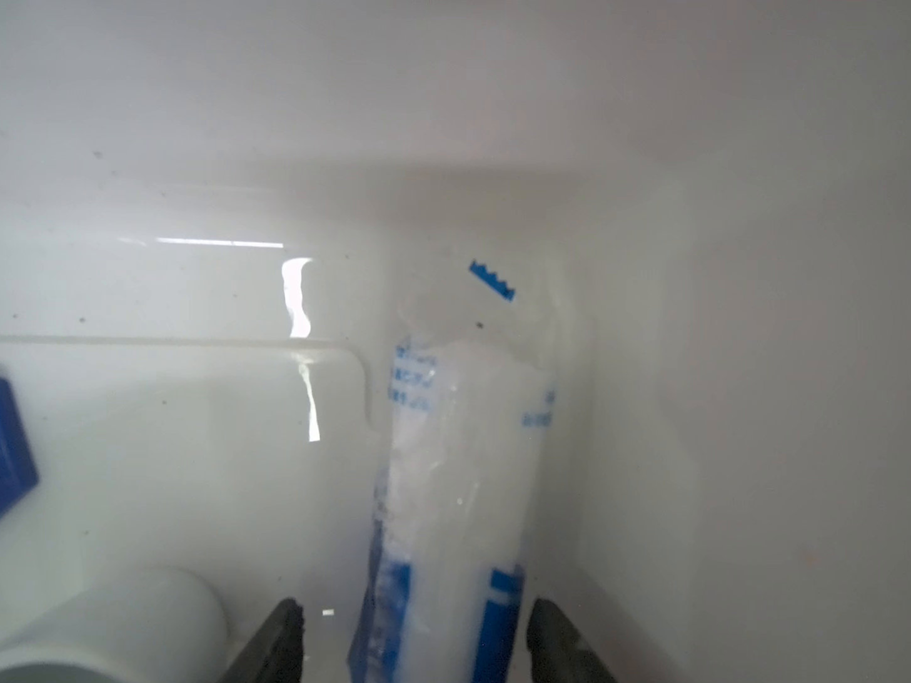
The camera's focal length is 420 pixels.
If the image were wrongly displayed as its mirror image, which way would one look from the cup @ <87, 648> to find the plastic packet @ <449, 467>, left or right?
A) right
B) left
B
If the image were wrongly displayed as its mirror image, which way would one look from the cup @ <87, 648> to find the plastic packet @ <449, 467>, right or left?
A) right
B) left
B
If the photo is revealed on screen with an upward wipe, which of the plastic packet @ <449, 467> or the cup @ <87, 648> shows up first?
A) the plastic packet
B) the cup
B
